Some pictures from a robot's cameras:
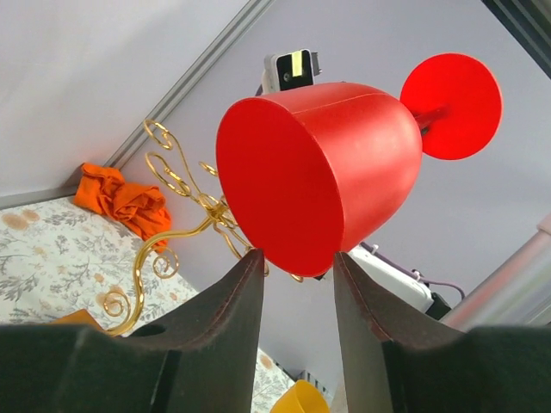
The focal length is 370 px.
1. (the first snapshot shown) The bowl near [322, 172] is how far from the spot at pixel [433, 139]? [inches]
6 in.
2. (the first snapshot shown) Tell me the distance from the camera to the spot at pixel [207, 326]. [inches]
3 in.
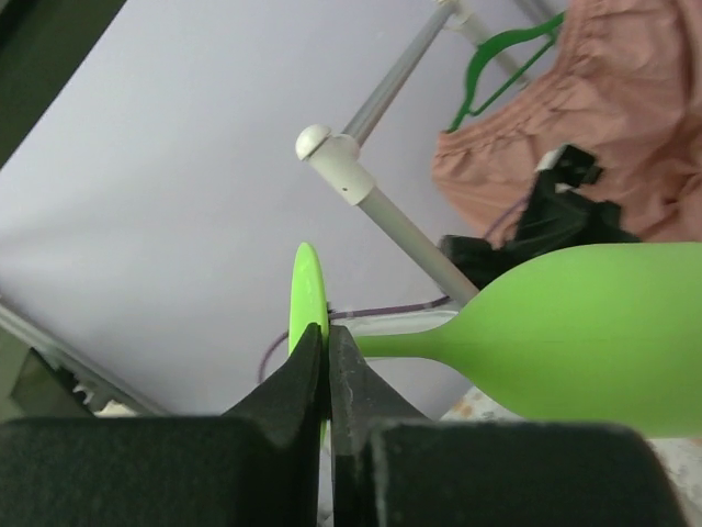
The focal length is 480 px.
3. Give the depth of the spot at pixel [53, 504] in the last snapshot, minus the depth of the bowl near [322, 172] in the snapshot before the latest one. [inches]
-4 in.
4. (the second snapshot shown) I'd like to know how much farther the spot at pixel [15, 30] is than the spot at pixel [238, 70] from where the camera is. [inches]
46 in.
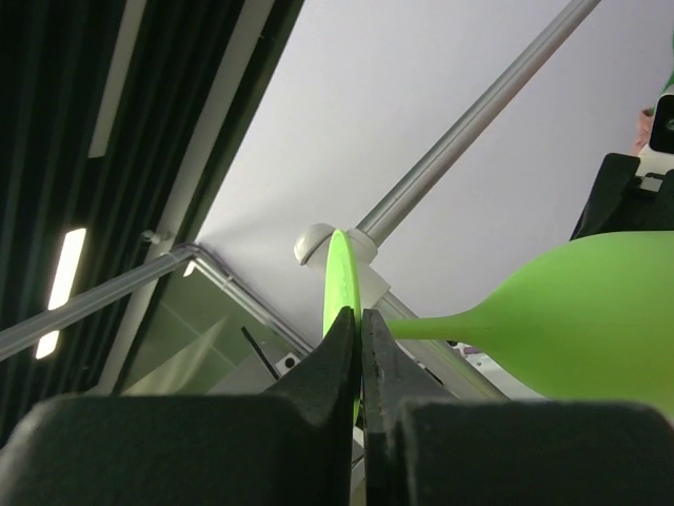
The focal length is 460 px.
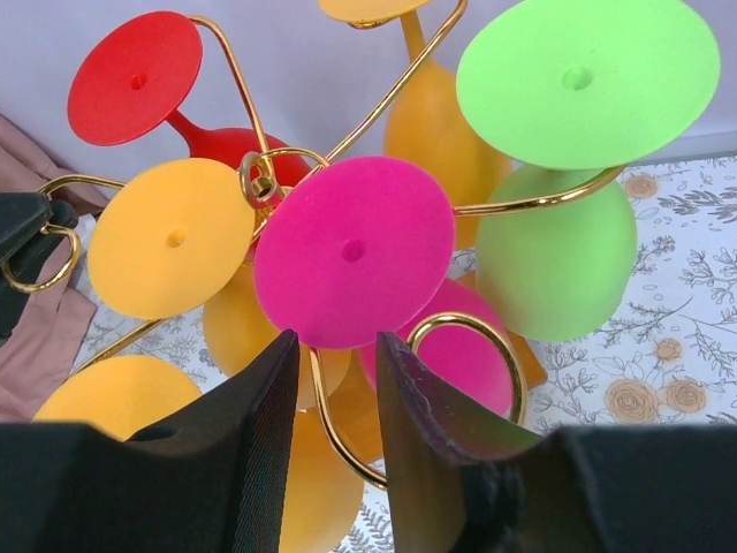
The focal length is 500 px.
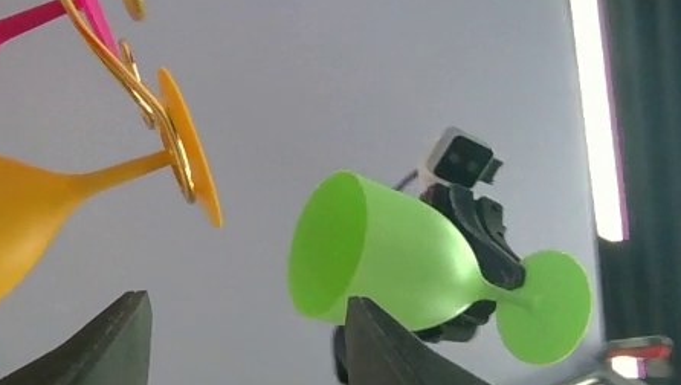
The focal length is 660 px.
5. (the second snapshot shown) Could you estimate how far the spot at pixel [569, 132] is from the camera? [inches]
27 in.
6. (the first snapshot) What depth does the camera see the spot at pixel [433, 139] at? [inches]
10 in.
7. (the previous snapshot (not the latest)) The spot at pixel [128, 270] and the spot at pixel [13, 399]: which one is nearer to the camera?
The spot at pixel [128, 270].
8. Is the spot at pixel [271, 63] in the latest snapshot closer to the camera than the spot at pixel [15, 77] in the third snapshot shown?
Yes.
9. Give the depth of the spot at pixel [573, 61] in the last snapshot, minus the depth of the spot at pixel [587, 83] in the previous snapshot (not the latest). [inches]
33 in.
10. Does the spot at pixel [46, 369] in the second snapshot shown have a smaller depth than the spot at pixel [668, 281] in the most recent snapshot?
Yes.
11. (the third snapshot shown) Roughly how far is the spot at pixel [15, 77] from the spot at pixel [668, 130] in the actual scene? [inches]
78 in.
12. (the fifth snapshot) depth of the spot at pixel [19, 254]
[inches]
10 in.
